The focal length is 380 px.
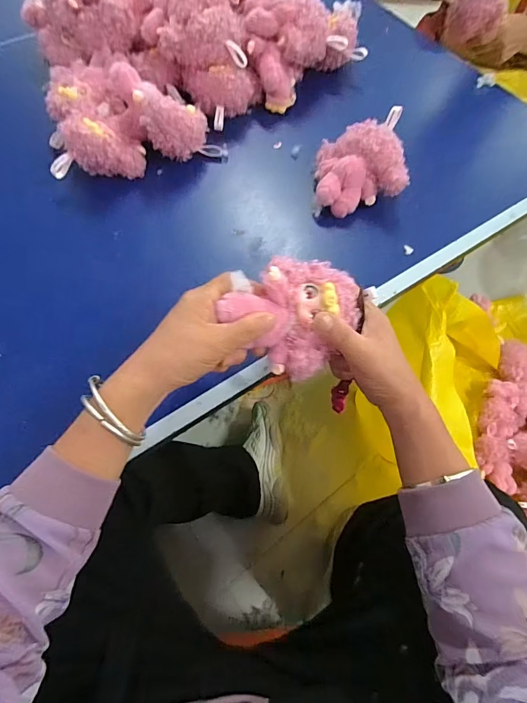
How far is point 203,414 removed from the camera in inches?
15.67

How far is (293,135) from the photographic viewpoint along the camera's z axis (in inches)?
22.53

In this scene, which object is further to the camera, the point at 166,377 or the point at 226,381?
the point at 226,381

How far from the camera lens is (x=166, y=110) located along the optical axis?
47.7 cm

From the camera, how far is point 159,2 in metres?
0.52

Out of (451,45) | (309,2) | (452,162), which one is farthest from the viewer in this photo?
(451,45)

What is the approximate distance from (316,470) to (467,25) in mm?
947

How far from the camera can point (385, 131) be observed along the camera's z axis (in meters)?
0.47

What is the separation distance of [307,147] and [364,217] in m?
0.15

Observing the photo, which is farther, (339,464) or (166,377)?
(339,464)

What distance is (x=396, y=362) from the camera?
34.4cm

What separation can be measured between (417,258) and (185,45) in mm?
423

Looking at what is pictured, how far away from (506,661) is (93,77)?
79.1cm

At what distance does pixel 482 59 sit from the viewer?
75.6cm

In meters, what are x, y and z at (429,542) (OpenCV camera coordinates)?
(0.145, 0.167, 0.333)

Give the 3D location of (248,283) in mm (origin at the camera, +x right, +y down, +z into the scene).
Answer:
(-13, -59, 331)

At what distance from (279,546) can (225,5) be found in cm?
94.6

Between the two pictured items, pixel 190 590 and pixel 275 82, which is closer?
pixel 275 82

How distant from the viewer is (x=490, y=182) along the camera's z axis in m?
0.62

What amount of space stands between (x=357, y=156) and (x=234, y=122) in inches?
8.47

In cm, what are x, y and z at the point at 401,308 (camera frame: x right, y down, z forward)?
(26.1, -8.0, 71.8)

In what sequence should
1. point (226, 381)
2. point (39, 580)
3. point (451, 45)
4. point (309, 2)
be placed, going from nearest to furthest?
point (39, 580) → point (226, 381) → point (309, 2) → point (451, 45)

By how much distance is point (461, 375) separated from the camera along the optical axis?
3.236ft
